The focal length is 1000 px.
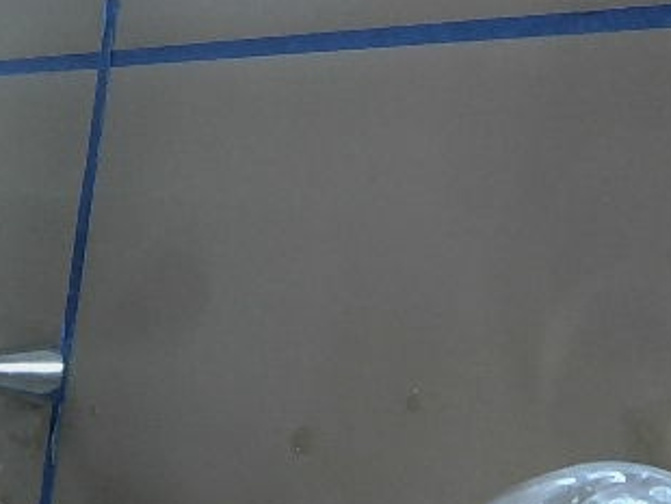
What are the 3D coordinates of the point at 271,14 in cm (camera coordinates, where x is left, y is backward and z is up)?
(3.2, -52.4, 12.3)

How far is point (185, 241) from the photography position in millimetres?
542

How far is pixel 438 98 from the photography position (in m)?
0.454

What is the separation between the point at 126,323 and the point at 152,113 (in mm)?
117

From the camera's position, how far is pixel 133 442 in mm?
547

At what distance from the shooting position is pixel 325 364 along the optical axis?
475 millimetres

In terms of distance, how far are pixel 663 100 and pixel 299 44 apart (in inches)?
7.76

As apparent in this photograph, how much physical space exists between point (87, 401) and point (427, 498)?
0.227m

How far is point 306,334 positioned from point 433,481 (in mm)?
98

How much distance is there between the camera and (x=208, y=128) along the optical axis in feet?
1.776

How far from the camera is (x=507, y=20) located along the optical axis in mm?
437

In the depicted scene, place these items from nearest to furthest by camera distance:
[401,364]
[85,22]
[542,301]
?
[542,301], [401,364], [85,22]

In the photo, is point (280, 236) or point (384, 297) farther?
point (280, 236)

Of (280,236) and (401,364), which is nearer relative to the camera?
(401,364)

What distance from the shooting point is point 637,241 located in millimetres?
388

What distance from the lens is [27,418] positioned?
1.976 feet

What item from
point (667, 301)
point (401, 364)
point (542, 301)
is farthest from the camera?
point (401, 364)

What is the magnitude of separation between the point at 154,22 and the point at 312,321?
0.209 metres

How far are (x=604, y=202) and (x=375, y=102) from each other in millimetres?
129

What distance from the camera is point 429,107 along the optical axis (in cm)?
45.6

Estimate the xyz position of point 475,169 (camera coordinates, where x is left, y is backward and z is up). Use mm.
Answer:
(-61, -437, 36)

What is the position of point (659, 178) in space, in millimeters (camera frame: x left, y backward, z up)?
(-128, -385, 29)

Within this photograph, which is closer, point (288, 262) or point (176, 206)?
point (288, 262)
